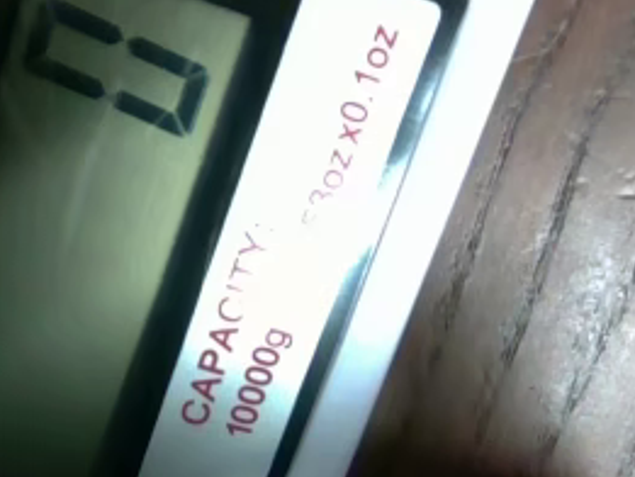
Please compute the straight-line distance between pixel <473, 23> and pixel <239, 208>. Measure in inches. 1.1 in
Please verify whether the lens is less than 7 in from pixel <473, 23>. yes
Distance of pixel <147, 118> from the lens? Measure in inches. 2.7 in
